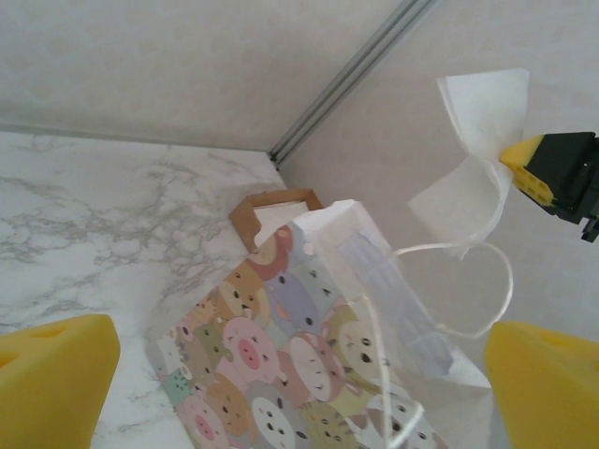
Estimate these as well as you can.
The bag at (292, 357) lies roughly 0.201 metres from the fingertips.
